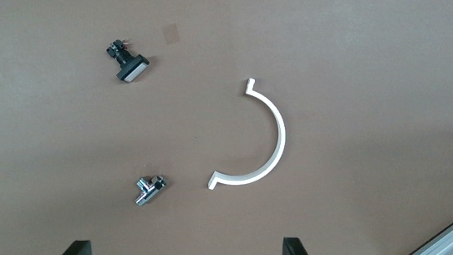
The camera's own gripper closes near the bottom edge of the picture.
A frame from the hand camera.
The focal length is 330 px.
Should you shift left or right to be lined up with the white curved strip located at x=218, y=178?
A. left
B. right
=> B. right
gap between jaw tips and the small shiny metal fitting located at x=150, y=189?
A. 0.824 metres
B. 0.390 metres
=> B. 0.390 metres
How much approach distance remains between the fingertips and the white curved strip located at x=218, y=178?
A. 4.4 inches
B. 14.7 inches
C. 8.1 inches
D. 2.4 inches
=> B. 14.7 inches
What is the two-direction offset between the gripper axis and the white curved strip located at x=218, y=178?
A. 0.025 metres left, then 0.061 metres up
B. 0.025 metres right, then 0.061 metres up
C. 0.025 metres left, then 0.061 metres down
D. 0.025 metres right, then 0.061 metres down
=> D. 0.025 metres right, then 0.061 metres down
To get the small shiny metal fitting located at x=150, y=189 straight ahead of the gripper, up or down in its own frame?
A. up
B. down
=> B. down
